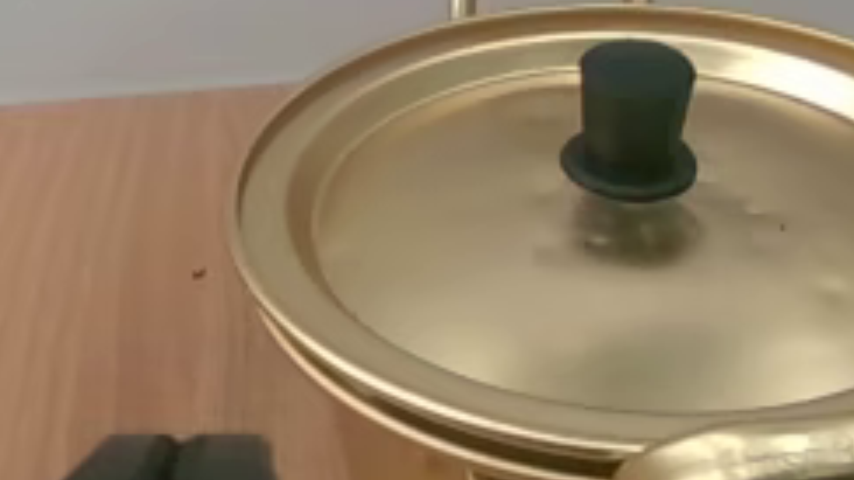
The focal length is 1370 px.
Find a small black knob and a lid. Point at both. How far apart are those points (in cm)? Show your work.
Small black knob: pixel (635, 85), depth ≈ 26.8 cm
Lid: pixel (579, 232), depth ≈ 26.8 cm
Difference across the image ≈ 3.1 cm
Depth difference = 26.8 - 26.8 = 0.0 cm
Distance = sqrt(difference across the image^2 + depth difference^2) = sqrt(3.1^2 + 0.0^2) = 3.1 cm
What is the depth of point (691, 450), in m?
0.210
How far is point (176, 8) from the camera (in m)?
0.488
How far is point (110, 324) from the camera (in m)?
0.382
